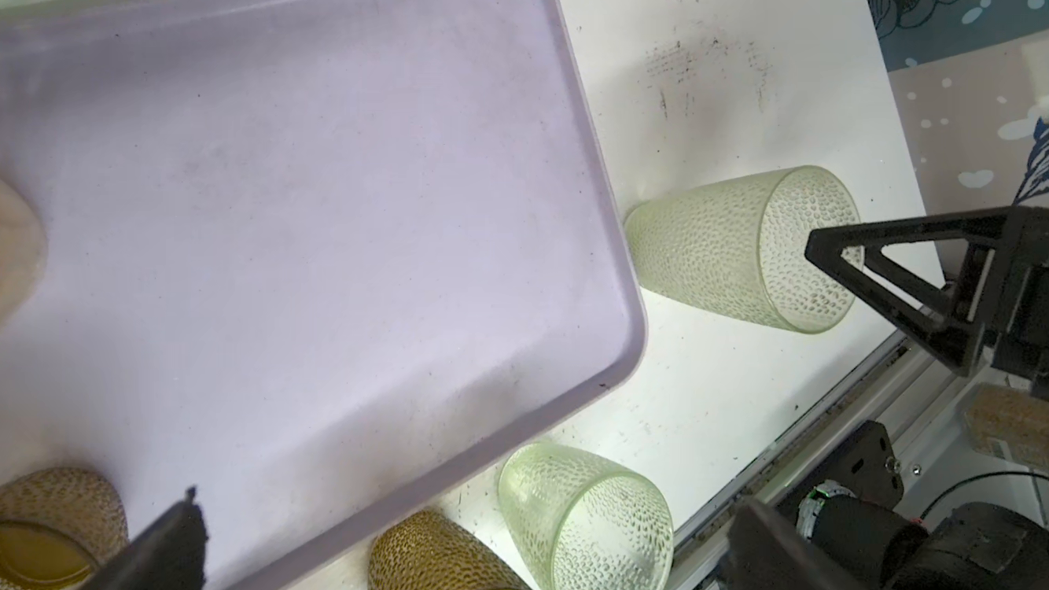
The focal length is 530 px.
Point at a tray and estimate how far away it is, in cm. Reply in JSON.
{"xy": [339, 296], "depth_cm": 28.3}
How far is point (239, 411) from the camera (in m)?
0.264
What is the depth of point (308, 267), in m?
0.278
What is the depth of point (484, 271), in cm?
31.6
